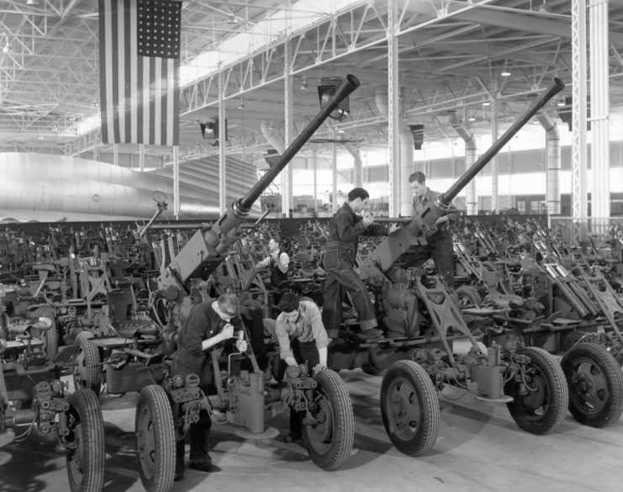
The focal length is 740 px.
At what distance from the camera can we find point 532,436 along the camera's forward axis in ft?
20.9

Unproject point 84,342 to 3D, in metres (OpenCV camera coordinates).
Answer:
(-2.18, 0.93, 7.07)

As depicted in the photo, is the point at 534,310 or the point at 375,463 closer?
the point at 375,463

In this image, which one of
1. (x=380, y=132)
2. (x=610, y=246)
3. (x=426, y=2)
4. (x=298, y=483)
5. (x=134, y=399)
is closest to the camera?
(x=298, y=483)

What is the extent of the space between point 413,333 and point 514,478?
2102mm

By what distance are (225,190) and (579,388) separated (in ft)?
83.0

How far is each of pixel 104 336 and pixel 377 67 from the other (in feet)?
75.8

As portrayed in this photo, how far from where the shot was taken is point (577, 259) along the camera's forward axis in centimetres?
1140

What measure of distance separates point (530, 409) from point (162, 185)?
30.2 m

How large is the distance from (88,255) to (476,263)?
783cm

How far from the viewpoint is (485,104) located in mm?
36062

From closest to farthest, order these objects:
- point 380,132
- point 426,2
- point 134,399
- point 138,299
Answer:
point 134,399
point 138,299
point 426,2
point 380,132

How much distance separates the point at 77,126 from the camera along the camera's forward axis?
49.2 metres

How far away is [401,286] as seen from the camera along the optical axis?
7.46 metres

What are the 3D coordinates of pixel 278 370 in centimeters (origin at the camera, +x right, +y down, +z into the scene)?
(-30, 113, 667)

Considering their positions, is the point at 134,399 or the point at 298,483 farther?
the point at 134,399

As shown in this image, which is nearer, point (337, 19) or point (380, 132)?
point (337, 19)

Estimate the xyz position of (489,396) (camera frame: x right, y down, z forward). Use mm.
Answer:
(1452, 1226, 5988)

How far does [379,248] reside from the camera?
26.3ft

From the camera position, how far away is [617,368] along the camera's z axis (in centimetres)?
625

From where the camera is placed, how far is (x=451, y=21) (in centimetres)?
2131

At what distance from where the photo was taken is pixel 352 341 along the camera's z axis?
7352 mm

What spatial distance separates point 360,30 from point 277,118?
71.9ft
